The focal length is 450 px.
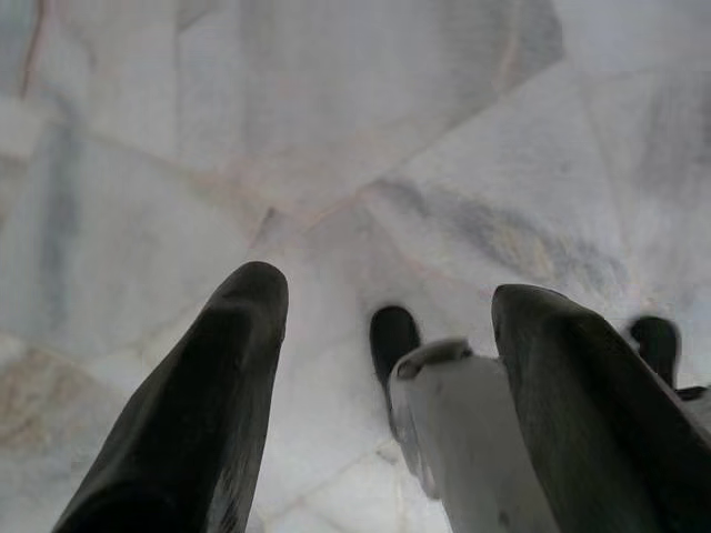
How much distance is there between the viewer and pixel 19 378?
62.0 centimetres

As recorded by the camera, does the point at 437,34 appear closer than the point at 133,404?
No

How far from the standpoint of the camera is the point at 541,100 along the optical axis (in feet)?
2.062

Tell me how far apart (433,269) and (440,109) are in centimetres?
22.3

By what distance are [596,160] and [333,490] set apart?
584 mm

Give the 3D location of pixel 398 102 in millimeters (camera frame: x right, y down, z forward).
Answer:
(54, -226, 631)

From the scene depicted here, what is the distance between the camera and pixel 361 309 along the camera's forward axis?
626mm

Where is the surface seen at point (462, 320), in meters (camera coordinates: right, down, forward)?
(0.142, 0.076, 0.624)

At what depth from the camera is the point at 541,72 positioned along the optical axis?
0.629 m

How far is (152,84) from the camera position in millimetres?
634

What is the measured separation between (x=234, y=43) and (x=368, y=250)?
347mm

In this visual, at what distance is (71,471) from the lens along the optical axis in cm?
62.2

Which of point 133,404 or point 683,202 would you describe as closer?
point 133,404

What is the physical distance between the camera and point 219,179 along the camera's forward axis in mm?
630

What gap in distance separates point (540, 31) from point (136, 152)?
1.937 feet

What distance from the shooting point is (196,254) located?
628mm

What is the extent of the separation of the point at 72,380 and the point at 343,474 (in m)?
0.397

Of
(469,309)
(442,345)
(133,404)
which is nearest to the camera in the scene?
(133,404)

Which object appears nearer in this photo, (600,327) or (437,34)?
(600,327)

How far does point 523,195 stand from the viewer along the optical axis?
626mm

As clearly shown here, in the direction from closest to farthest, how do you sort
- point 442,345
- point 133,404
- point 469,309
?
point 133,404 < point 442,345 < point 469,309

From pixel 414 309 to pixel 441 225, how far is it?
0.121 m

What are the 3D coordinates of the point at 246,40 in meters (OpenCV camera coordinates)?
(-0.160, -0.317, 0.637)
